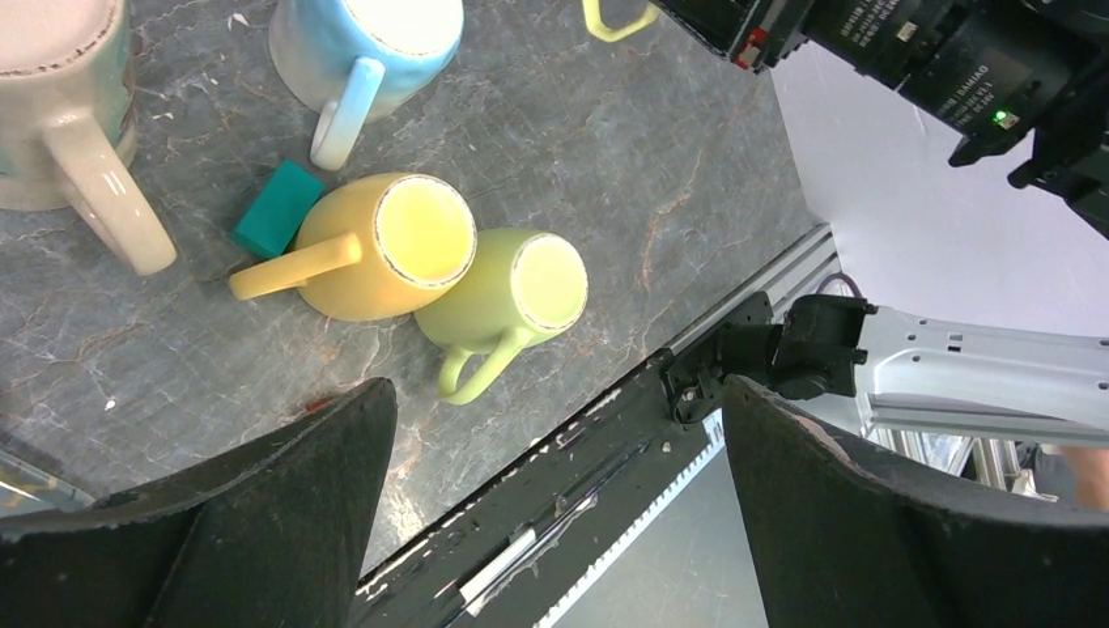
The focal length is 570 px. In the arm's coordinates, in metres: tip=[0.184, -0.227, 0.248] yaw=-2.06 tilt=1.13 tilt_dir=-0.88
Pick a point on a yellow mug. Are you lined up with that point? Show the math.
Yellow mug: at (386, 238)
Spot straight below the gripper: (302, 381)
Gap right in the picture: about 0.007 m
Gap up in the picture: about 0.067 m
Picture right, in the arm's axes = (cos(yaw), sin(yaw)) = (cos(-2.06), sin(-2.06)) = (-0.470, -0.883)
Picture up, in the arm's axes = (-sin(yaw), cos(yaw)) = (0.883, -0.470)
Move = gap right * picture right + gap up * picture up = 0.007 * (-0.470, -0.883) + 0.067 * (0.883, -0.470) = (0.056, -0.038) m
New position = tip + move = (0.184, -0.227) + (0.056, -0.038) = (0.240, -0.265) m
Length of the move = sqrt(0.056^2 + (-0.038)^2) = 0.068 m
Lined up (within 0.02 m)? 0.068 >= 0.02, so no
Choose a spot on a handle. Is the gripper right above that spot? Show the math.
Handle: at (344, 111)
Spot straight below the gripper: (302, 381)
Gap right in the picture: about -0.003 m
Gap up in the picture: about 0.141 m
Picture right, in the arm's axes = (cos(yaw), sin(yaw)) = (cos(-2.06), sin(-2.06)) = (-0.470, -0.883)
Picture up, in the arm's axes = (-sin(yaw), cos(yaw)) = (0.883, -0.470)
Move = gap right * picture right + gap up * picture up = -0.003 * (-0.470, -0.883) + 0.141 * (0.883, -0.470) = (0.126, -0.064) m
New position = tip + move = (0.184, -0.227) + (0.126, -0.064) = (0.310, -0.291) m
Length of the move = sqrt(0.126^2 + (-0.064)^2) = 0.141 m
Lined up (within 0.02 m)? 0.141 >= 0.02, so no
